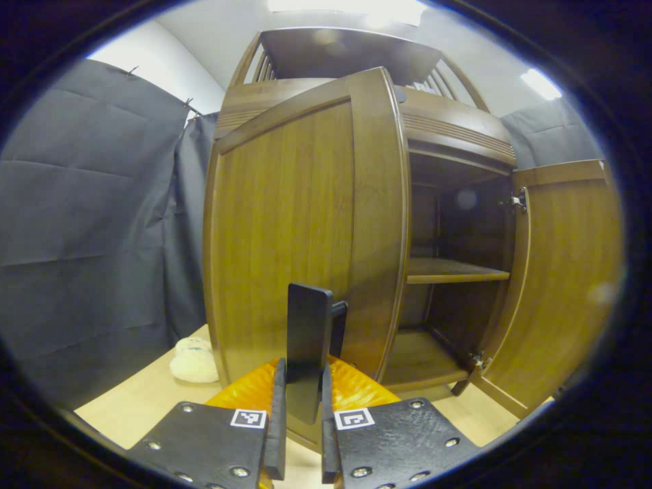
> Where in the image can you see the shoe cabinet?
column 296, row 204
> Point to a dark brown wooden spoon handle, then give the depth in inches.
no dark brown wooden spoon handle visible
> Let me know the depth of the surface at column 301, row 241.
roughly 5.0 in
